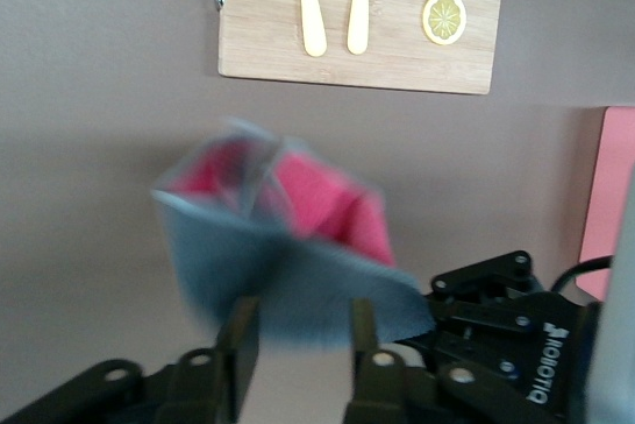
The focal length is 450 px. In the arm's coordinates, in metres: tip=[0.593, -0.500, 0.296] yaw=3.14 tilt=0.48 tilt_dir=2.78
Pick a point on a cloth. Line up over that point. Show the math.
Cloth: at (277, 241)
Spot straight below the gripper: (292, 307)
Gap right in the picture ≈ -0.003 m
Gap up in the picture ≈ 0.025 m
Picture right, in the arm's axes = (cos(yaw), sin(yaw)) = (cos(3.14), sin(3.14)) = (-1.000, 0.002)
Picture up, in the arm's axes = (-sin(yaw), cos(yaw)) = (-0.002, -1.000)
Move = gap right × picture right + gap up × picture up = -0.003 × (-1.000, 0.002) + 0.025 × (-0.002, -1.000) = (0.003, -0.025) m
Target = tip + move = (0.593, -0.500) + (0.003, -0.025) = (0.596, -0.525) m
Distance to move = √(0.003² + (-0.025)²) = 0.025 m
Lined up before the move (within 0.02 m)? 0.025 ≥ 0.02, so no
